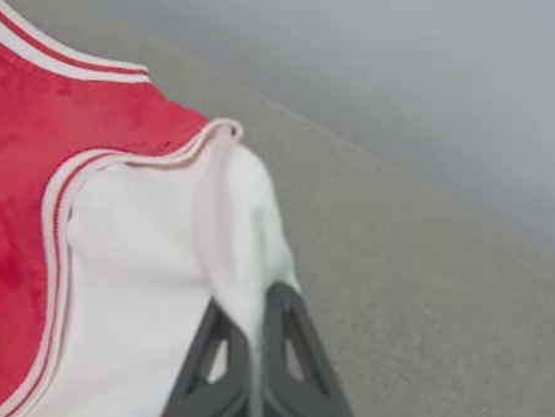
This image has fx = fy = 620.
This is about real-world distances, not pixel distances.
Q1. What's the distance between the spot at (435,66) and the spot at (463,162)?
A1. 101 millimeters

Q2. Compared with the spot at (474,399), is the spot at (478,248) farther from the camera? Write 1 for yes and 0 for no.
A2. 1

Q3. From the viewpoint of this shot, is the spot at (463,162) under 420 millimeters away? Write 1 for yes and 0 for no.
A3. 0

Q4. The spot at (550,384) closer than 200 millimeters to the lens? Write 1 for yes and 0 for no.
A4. 0

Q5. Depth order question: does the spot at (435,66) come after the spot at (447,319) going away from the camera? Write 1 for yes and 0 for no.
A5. 1

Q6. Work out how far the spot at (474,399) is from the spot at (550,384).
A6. 51 millimeters

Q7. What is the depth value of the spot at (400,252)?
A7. 359 millimeters

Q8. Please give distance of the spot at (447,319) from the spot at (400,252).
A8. 46 millimeters

